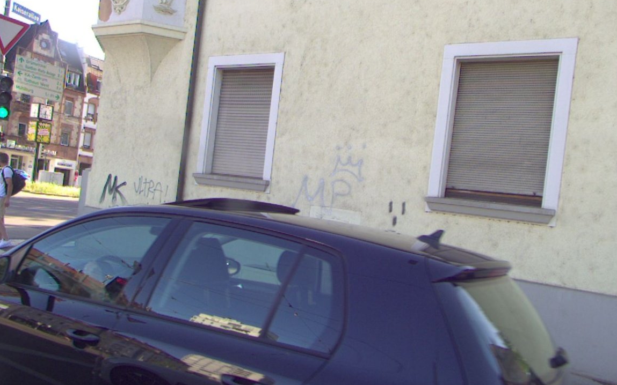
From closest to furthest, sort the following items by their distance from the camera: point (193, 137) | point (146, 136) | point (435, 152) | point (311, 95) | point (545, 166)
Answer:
point (545, 166) < point (435, 152) < point (311, 95) < point (193, 137) < point (146, 136)

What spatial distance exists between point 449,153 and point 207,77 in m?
4.27

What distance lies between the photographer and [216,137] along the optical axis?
8948 millimetres

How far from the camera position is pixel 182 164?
8.92 m

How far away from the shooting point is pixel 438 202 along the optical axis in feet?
21.9

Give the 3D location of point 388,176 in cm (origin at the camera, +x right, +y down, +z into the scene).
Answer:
(108, -21, 719)

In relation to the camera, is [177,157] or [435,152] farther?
[177,157]

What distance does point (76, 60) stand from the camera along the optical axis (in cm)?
6808

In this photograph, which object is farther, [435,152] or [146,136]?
[146,136]

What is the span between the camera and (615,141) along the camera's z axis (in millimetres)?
5882

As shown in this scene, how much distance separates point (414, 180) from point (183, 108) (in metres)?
4.36

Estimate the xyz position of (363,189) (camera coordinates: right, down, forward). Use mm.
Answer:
(764, -43, 7335)

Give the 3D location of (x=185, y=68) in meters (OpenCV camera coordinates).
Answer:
(-2.14, -2.06, 9.22)

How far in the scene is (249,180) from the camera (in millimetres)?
8182

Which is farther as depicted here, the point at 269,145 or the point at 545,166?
the point at 269,145

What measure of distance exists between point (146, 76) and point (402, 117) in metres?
5.03

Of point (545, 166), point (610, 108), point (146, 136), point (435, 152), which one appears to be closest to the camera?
point (610, 108)

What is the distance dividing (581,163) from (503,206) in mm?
943

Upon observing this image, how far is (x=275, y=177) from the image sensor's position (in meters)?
8.10

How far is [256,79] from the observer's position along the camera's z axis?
8.65m

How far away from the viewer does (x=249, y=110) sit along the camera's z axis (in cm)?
864

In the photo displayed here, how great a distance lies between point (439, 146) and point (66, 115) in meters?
66.1

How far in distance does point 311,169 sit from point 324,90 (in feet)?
3.70
